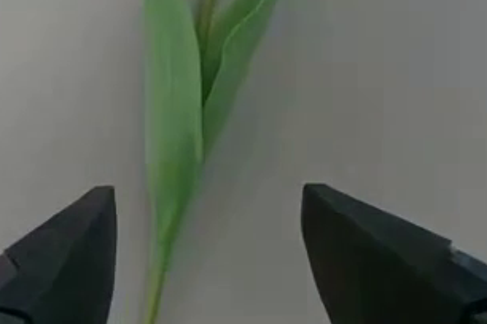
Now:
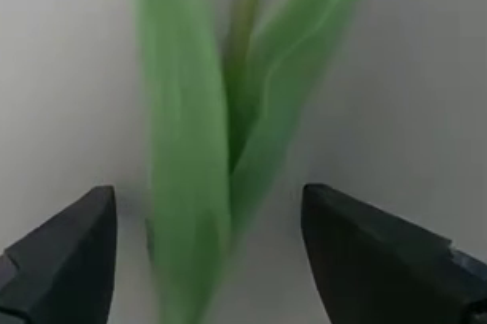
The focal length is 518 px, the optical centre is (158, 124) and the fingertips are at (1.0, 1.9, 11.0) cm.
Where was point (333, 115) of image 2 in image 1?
[273, 99]
